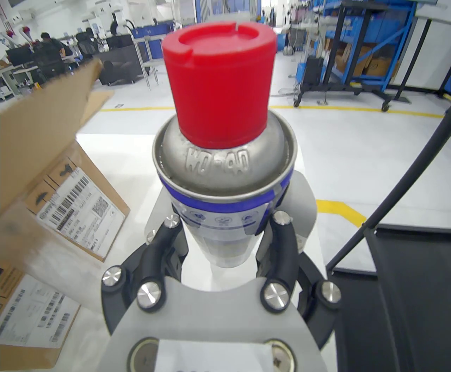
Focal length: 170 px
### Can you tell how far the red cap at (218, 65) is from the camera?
Its depth is about 4.2 centimeters.

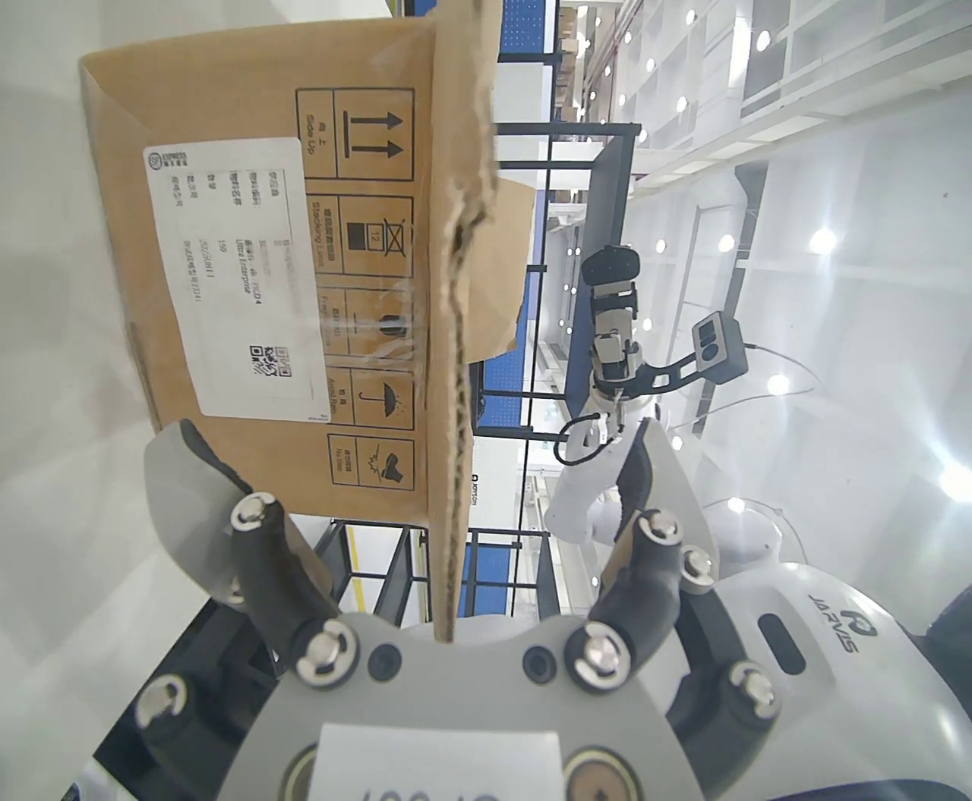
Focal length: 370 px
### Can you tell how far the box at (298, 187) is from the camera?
Its depth is about 14.8 centimeters.

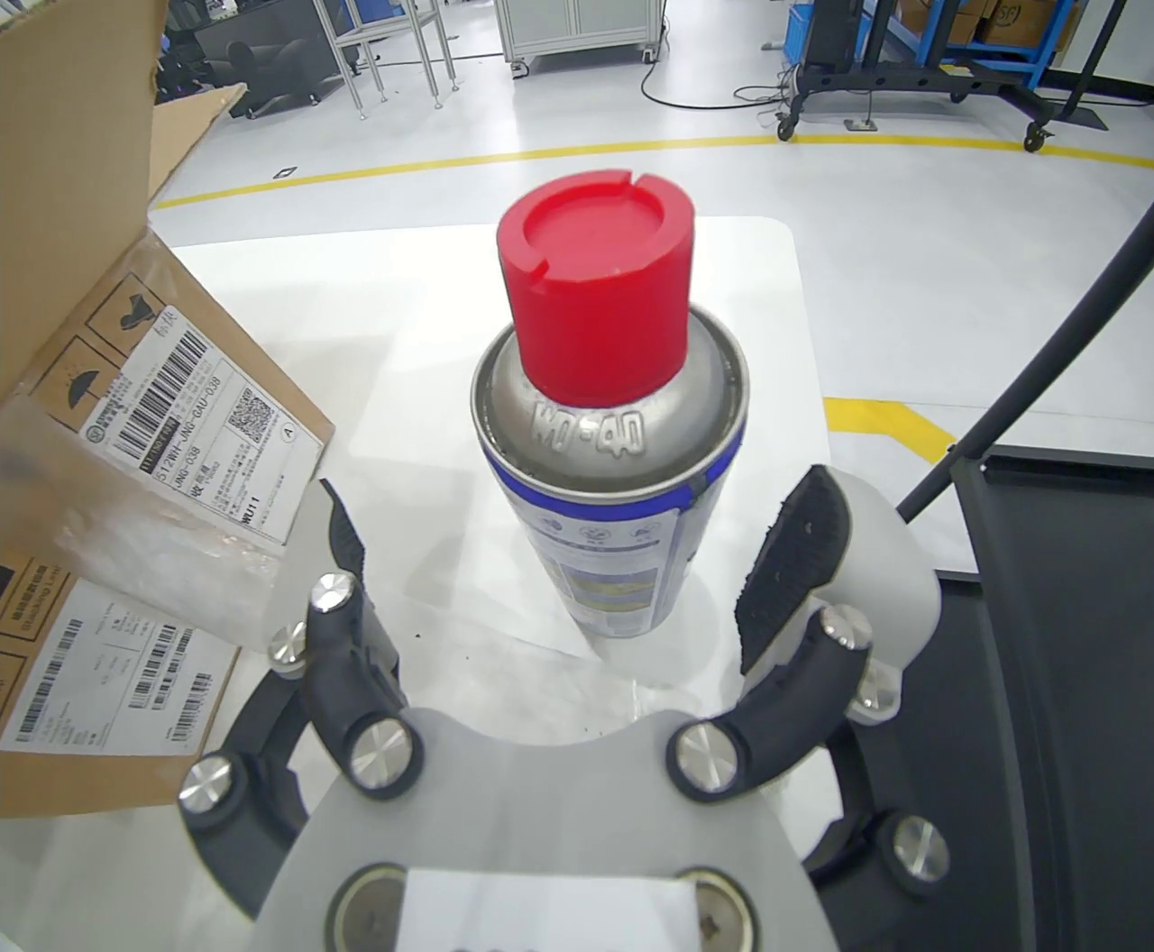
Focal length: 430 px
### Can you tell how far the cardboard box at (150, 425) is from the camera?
Its depth is about 18.6 centimeters.

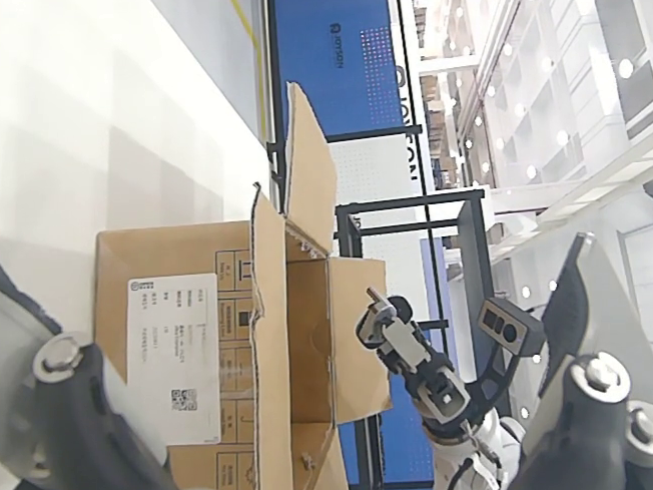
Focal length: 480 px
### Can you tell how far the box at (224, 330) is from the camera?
Its depth is about 36.1 centimeters.

